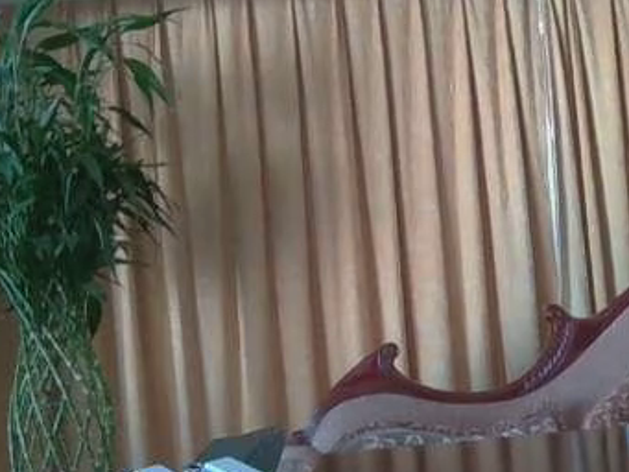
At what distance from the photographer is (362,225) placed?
2.984 m

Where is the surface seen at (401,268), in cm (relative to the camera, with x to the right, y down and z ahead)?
(35.9, 13.3, 295.9)

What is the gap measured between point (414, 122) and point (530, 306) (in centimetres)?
88.9

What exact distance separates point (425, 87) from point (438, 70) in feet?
0.294

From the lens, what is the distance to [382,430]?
2.139 metres

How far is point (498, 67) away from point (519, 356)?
119.1cm

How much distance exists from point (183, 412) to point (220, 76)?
53.95 inches

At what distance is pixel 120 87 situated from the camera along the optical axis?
312.9 cm

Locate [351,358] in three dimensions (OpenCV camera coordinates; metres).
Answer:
(0.154, 0.498, 2.934)

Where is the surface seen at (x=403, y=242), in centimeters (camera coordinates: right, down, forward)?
(36.7, 2.8, 296.8)

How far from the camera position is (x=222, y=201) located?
305.7 centimetres

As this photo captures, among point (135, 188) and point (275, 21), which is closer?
point (135, 188)

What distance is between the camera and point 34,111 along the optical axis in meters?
2.452

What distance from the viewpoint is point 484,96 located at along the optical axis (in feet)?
9.705

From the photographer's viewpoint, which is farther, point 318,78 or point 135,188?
point 318,78

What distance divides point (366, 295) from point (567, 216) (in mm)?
885

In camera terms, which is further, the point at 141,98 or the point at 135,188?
the point at 141,98

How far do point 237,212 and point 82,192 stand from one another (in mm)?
809

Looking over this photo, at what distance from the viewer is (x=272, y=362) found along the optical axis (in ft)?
9.841

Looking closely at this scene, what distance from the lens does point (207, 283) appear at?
3.040 metres

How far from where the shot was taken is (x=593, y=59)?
9.657 feet
